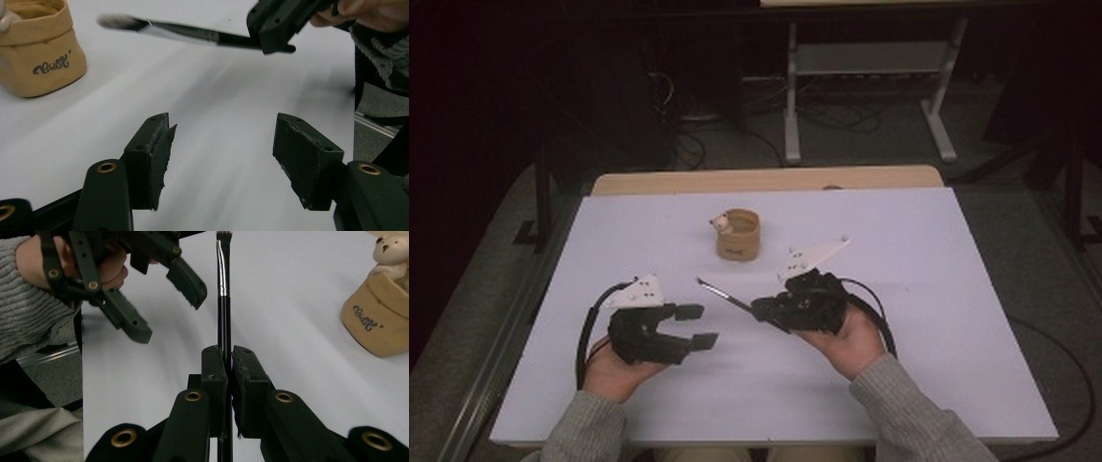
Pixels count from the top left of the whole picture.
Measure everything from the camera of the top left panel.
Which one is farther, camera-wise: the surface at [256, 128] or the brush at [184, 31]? The surface at [256, 128].
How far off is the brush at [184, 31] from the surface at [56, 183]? 6.4 inches.
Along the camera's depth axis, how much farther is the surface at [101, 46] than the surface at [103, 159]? 3.9 inches.
